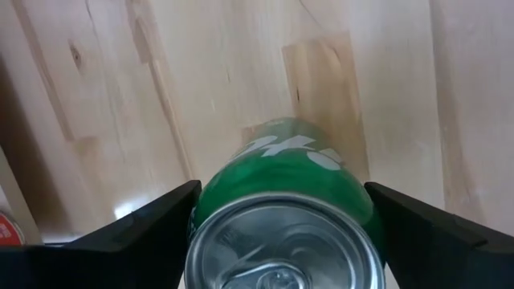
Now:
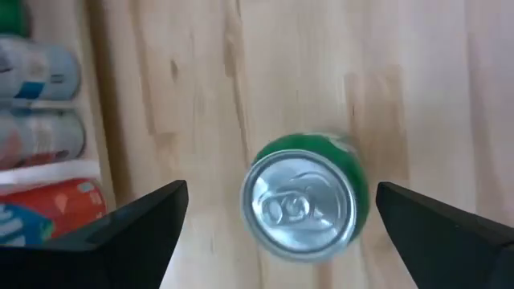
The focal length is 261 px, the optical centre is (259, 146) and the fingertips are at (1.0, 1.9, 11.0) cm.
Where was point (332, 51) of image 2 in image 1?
[264, 19]
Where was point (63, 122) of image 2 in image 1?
out of view
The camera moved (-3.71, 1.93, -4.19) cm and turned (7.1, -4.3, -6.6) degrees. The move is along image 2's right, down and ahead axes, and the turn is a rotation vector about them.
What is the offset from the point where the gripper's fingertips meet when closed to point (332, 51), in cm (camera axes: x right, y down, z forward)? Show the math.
Same point in image 1: (264, 19)
Lens distortion: small
Without the rotation = (264, 19) rotated by (-7.1, 4.3, 6.6) degrees = (295, 59)
Parallax in x = 295 - 332 = -37 px
Pixels from centre = 295 - 259 = 36 px
Depth = (focal length × move right - pixels from centre × move ahead) / parallax = (261 × (-3.71) - 36 × (-4.19)) / (-37) = (-968.31 - (-150.84)) / (-37) = -817.47 / (-37) = 22.1 cm
Right of the camera = (x - centre x) × depth / focal length = (332 - 259) × 22.1 / 261 = 6.2 cm
Down from the camera = (y - centre y) × depth / focal length = (51 - 146) × 22.1 / 261 = -8.0 cm
Offset = (right, down, depth) - fingertips = (6.2, -8.0, 22.1) - (1.0, 1.9, 11.0) = (5.2, -9.9, 11.1) cm
Between the fingers? no
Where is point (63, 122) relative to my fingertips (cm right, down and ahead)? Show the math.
Same point in image 1: out of view, so can't triangulate
Depth by eye ≈ 25.3 cm
Right of the camera ≈ -19.2 cm
Down from the camera ≈ -2.4 cm
Offset = (right, down, depth) - fingertips = (-19.2, -2.4, 25.3) - (1.0, 1.9, 11.0) = (-20.2, -4.3, 14.3) cm
Between the fingers? no
